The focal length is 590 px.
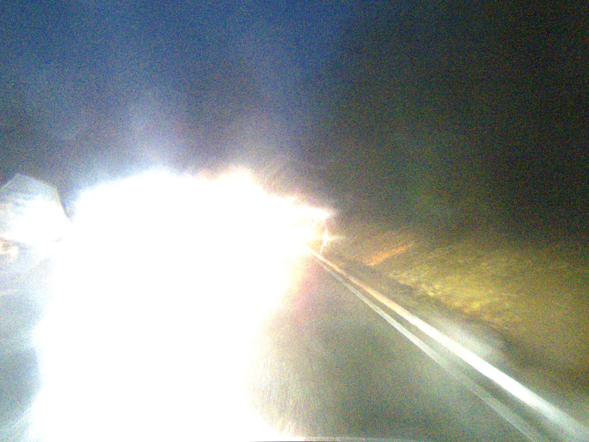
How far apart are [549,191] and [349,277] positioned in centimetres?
579

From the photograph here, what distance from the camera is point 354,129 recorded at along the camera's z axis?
36370 millimetres

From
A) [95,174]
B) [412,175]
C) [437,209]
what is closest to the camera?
[437,209]

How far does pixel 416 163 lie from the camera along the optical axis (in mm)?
29766

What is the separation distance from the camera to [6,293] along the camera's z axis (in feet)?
38.5

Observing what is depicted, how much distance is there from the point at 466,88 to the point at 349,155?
2076 centimetres

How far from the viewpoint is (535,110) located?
56.1 ft

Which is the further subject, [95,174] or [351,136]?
[95,174]

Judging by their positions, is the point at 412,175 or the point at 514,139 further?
the point at 412,175

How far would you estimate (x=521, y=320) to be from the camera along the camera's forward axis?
835 centimetres

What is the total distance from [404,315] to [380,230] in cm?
2139

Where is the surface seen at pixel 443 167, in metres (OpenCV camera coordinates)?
(6.33, -2.16, 25.26)

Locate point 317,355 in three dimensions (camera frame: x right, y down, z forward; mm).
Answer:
(267, 1522, 7040)

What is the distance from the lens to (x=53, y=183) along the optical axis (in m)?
27.6

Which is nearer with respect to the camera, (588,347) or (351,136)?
(588,347)

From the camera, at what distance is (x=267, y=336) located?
811cm

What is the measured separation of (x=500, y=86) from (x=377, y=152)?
718 inches

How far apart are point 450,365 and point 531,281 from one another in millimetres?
3343

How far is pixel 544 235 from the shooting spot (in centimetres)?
1165

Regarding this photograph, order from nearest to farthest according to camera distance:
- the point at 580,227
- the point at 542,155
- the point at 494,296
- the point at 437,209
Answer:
1. the point at 494,296
2. the point at 580,227
3. the point at 542,155
4. the point at 437,209

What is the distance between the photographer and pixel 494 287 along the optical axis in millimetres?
10152

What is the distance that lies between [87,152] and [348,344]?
54091mm

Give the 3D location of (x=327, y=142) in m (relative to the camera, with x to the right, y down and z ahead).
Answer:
(2.62, -5.99, 47.61)
